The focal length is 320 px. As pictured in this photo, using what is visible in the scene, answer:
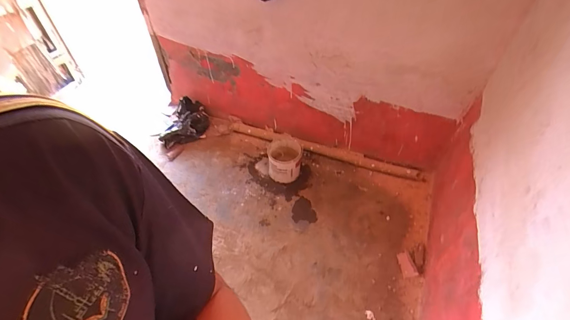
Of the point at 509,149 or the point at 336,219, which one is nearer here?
the point at 509,149

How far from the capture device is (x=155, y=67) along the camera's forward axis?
6.768 ft

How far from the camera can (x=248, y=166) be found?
1939 millimetres

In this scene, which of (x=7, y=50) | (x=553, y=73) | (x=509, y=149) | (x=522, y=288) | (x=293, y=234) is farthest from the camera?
(x=7, y=50)

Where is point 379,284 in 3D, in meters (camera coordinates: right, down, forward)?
(0.453, 0.598, 1.551)

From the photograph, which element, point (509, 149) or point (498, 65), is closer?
point (509, 149)

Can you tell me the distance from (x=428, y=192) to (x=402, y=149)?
285 mm

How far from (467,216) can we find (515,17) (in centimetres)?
77.0

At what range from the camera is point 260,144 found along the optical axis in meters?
2.040

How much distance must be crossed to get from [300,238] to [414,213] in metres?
0.717

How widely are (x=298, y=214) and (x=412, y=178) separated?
2.351 ft

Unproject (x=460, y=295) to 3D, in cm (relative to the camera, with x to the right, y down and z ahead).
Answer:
(58.8, 45.4, 108.2)

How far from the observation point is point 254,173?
190.9cm

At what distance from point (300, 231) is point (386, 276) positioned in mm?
474

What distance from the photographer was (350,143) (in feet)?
6.622

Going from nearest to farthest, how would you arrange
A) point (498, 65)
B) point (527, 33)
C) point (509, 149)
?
1. point (509, 149)
2. point (527, 33)
3. point (498, 65)

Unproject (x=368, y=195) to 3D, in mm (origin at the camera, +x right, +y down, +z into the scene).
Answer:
(480, 207, 1861)

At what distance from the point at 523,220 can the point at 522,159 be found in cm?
18.8

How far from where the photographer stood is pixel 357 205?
183.6 cm

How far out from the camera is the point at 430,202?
184.3cm

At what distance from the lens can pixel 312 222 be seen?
174.2cm

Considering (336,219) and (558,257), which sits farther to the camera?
(336,219)

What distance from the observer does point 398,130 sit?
1.830 meters
